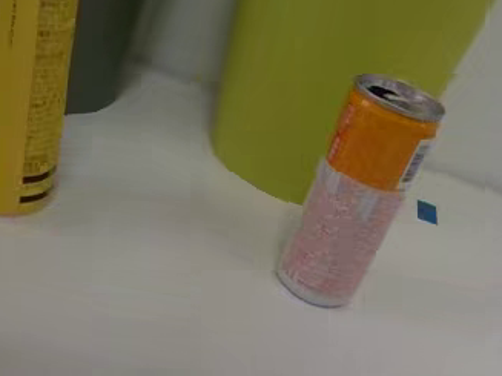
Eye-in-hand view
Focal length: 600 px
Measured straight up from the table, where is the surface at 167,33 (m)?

0.039

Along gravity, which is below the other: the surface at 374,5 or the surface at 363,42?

surface at 363,42

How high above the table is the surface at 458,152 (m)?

0.027

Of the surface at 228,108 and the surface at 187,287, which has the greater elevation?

surface at 228,108

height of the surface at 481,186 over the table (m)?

0.000

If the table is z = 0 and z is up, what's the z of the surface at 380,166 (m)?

0.103

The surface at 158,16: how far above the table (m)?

0.052

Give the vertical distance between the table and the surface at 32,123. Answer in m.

0.062

